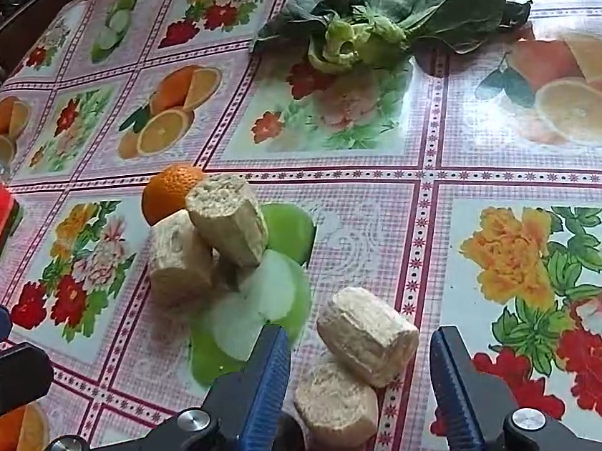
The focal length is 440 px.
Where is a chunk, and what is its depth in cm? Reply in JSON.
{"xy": [367, 336], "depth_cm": 12.7}
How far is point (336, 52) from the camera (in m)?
0.232
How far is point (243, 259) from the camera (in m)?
0.179
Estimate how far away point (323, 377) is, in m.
0.129
